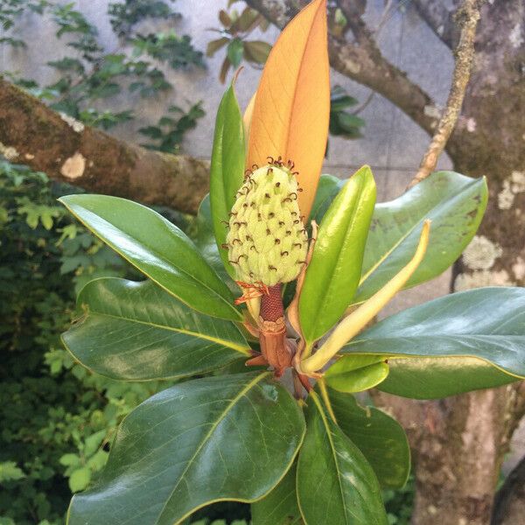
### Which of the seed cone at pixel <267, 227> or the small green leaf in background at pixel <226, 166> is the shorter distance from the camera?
seed cone

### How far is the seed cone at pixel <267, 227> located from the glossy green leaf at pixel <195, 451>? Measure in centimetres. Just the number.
12.4

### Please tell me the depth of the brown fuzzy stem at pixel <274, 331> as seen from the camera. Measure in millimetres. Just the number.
487

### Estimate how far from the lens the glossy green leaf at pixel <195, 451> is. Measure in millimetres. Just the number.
458

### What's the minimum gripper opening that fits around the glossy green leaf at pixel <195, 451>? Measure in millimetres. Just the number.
64

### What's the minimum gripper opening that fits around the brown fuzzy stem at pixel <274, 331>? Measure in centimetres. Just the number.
1.5

